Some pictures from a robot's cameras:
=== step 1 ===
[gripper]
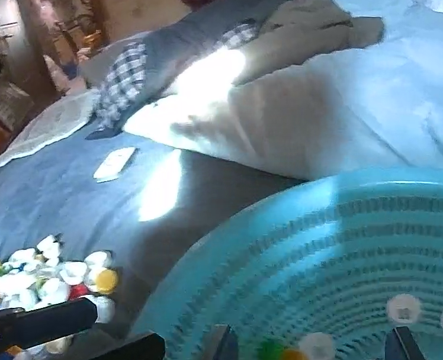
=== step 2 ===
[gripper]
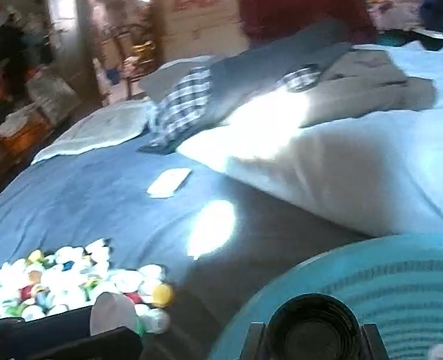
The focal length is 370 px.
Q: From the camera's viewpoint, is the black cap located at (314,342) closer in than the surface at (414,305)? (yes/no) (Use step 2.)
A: Yes.
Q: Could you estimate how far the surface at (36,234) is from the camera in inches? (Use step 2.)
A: 27.0 inches.
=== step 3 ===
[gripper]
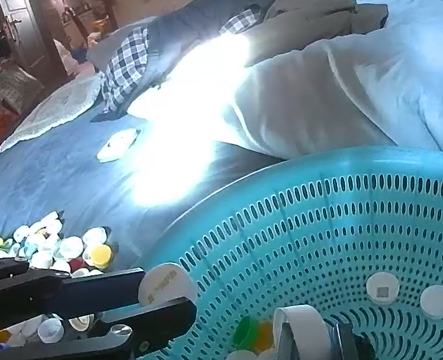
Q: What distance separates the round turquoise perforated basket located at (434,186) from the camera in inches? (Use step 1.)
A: 10.4 inches.
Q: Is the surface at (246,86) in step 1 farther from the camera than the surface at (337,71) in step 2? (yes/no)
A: No.
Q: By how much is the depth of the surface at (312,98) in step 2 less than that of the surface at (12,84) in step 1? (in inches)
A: 43.8 inches.
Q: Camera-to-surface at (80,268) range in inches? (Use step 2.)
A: 20.4 inches.
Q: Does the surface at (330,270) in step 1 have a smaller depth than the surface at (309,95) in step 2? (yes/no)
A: Yes.
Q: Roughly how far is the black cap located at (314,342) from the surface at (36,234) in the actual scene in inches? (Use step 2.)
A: 28.0 inches.
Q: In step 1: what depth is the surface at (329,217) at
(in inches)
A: 11.7 inches.
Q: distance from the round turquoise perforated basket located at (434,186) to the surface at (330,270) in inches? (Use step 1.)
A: 4.7 inches.
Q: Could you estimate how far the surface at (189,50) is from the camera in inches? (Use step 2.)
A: 67.6 inches.
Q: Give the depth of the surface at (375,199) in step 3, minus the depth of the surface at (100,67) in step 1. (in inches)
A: -27.6 inches.
